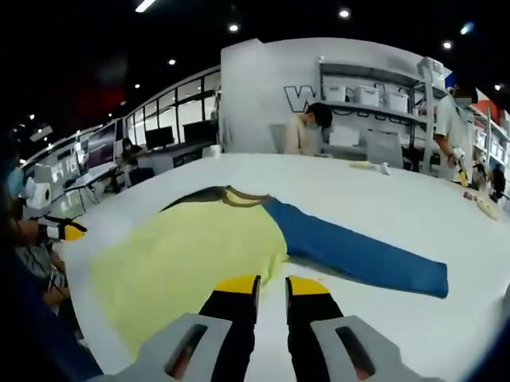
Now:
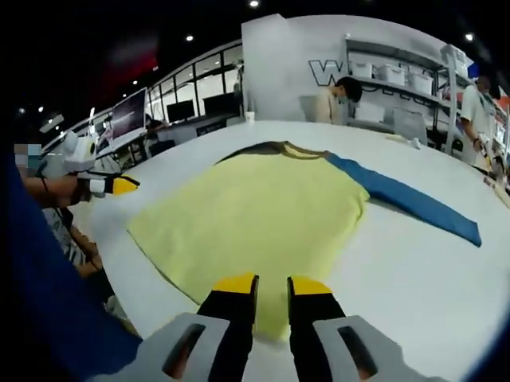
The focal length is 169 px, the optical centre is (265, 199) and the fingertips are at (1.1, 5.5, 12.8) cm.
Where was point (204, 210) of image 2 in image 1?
[136, 263]
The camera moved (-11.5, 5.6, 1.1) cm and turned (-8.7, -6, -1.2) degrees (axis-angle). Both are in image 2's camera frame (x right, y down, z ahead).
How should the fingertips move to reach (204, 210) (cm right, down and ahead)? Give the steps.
Same point in image 1: (136, 263)
Lens distortion: too large to triangulate
Depth by eye: about 26.1 cm
Right of the camera: about -9.9 cm
Down from the camera: about 1.7 cm
Offset = (right, down, depth) - fingertips = (-9.9, 1.7, 26.1) - (1.1, 5.5, 12.8) = (-11.0, -3.8, 13.3) cm
If I closed now, would that point be between the fingertips? no
